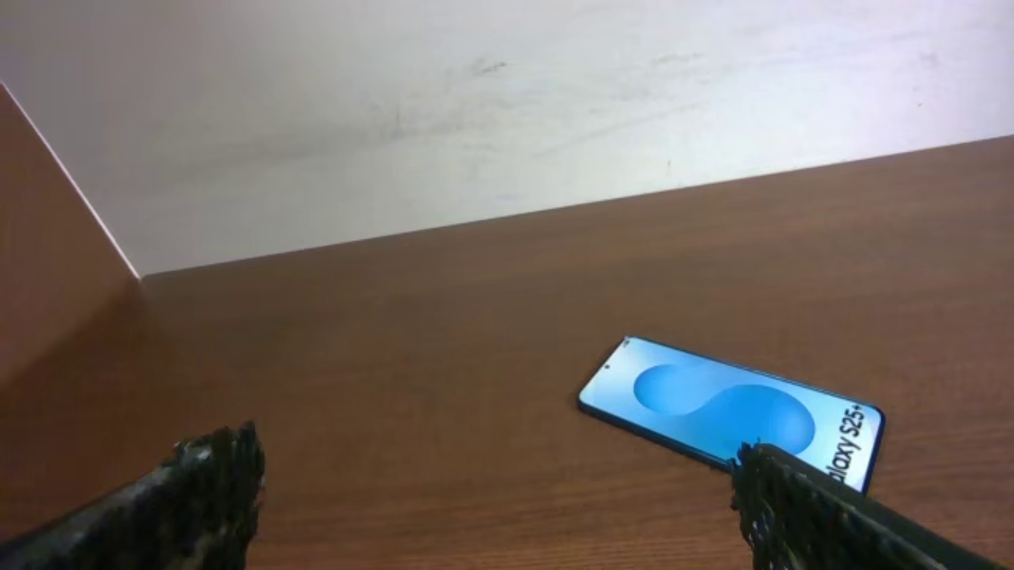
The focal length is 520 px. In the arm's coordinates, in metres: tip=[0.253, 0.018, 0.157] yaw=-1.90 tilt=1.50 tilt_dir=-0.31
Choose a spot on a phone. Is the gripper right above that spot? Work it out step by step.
Phone: at (734, 414)
Spot straight below the gripper: below the picture
Gap right in the picture ~ 0.102 m
Gap up in the picture ~ 0.156 m
Picture right, in the arm's axes = (cos(yaw), sin(yaw)) = (cos(-1.90), sin(-1.90)) = (-0.323, -0.946)
Picture up, in the arm's axes = (-sin(yaw), cos(yaw)) = (0.946, -0.323)
Move = gap right * picture right + gap up * picture up = 0.102 * (-0.323, -0.946) + 0.156 * (0.946, -0.323) = (0.115, -0.147) m
Target = tip + move = (0.253, 0.018) + (0.115, -0.147) = (0.368, -0.129) m
Length of the move = sqrt(0.115**2 + (-0.147)**2) = 0.187 m
Lined up (within 0.02 m)? 0.187 >= 0.02, so no
